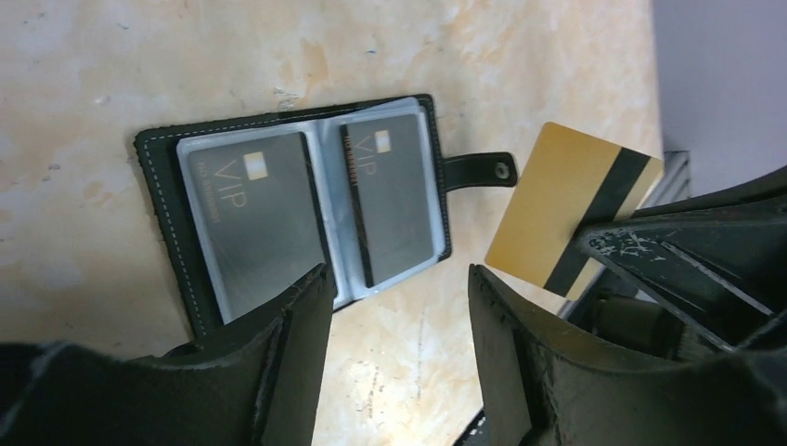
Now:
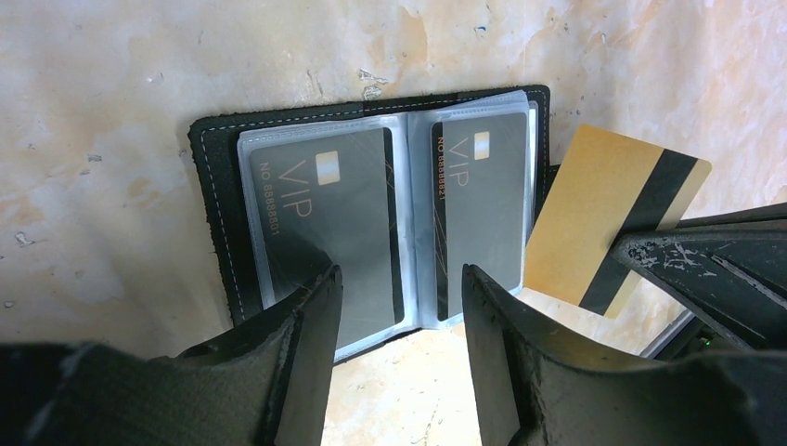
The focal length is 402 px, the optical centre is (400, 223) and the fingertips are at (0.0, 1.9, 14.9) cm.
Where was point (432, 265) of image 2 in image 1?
[355, 242]
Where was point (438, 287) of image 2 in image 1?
[363, 262]
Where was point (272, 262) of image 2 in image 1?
[216, 246]
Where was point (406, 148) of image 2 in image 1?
[320, 147]
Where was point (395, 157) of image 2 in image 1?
[312, 155]
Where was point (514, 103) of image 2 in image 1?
[406, 107]
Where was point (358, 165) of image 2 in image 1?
[281, 163]
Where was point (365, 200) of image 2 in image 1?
[290, 191]
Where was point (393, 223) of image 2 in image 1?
[317, 210]
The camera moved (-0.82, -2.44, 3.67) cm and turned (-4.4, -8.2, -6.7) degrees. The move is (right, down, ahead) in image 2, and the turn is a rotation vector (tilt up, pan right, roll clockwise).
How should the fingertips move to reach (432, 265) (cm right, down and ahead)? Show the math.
Match in image 1: (355, 242)
Lens distortion: small
Corrected for the turn = (355, 242) rotated by (4.4, 8.2, 6.7) degrees = (413, 209)
Shift in y = 209 − 265 = -56 px
Pixels from centre = 209 − 223 = -14 px
Depth = (focal length × move down − pixels from centre × move ahead) / shift = (402 × (-2.44) − (-14) × 3.67) / (-56) = (-980.88 − (-51.38)) / (-56) = -929.5 / (-56) = 16.6 cm
Right of the camera = (x − centre x) × depth / focal length = (432 − 400) × 16.6 / 402 = 1.3 cm
Down from the camera = (y − centre y) × depth / focal length = (265 − 223) × 16.6 / 402 = 1.7 cm
Offset = (right, down, depth) − fingertips = (1.3, 1.7, 16.6) − (0.0, 1.9, 14.9) = (1.3, -0.2, 1.7) cm
Between the fingers? maybe
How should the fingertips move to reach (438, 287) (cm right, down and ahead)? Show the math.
Match in image 1: (363, 262)
Lens distortion: small
Corrected for the turn = (363, 262) rotated by (4.4, 8.2, 6.7) degrees = (418, 230)
Shift in y = 230 − 287 = -57 px
Pixels from centre = 230 − 223 = 7 px
Depth = (focal length × move down − pixels from centre × move ahead) / shift = (402 × (-2.44) − 7 × 3.67) / (-57) = (-980.88 − 25.69) / (-57) = -1006.57 / (-57) = 17.7 cm
Right of the camera = (x − centre x) × depth / focal length = (438 − 400) × 17.7 / 402 = 1.7 cm
Down from the camera = (y − centre y) × depth / focal length = (287 − 223) × 17.7 / 402 = 2.8 cm
Offset = (right, down, depth) − fingertips = (1.7, 2.8, 17.7) − (0.0, 1.9, 14.9) = (1.7, 0.9, 2.8) cm
Between the fingers? no
